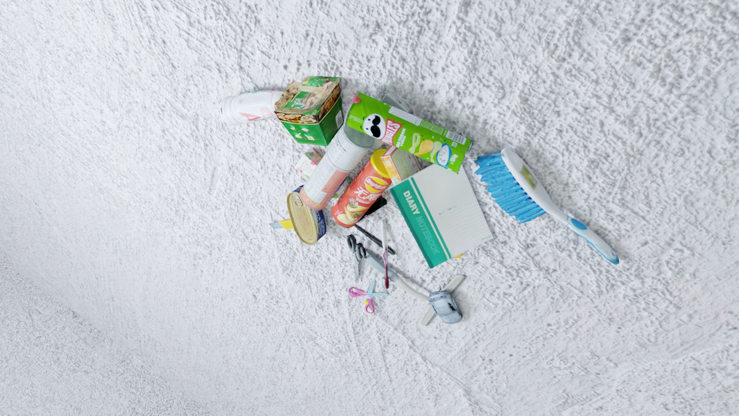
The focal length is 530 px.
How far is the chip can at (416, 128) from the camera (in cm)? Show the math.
Edge pixels: (350, 107), (465, 156)
Actual span across the view ≈ 23.3 cm
Span in the image = √((465 - 350)² + (156 - 107)²) = 125 px
Depth = focal length · actual span / span in the image = 530 · 23.3 / 125 = 98.8 cm
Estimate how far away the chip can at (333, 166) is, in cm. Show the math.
Edge pixels: (360, 132), (305, 204)
Actual span across the view ≈ 19.2 cm
Span in the image = √((360 - 305)² + (204 - 132)²) = 91 px
Depth = focal length · actual span / span in the image = 530 · 19.2 / 91 = 111.8 cm
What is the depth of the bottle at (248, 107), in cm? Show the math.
Edge pixels: (220, 104), (282, 93)
Actual span across the view ≈ 14.0 cm
Span in the image = √((282 - 220)² + (104 - 93)²) = 63 px
Depth = focal length · actual span / span in the image = 530 · 14.0 / 63 = 117.8 cm
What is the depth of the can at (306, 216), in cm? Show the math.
Edge pixels: (290, 193), (320, 238)
Actual span across the view ≈ 13.5 cm
Span in the image = √((320 - 290)² + (238 - 193)²) = 54 px
Depth = focal length · actual span / span in the image = 530 · 13.5 / 54 = 132.5 cm
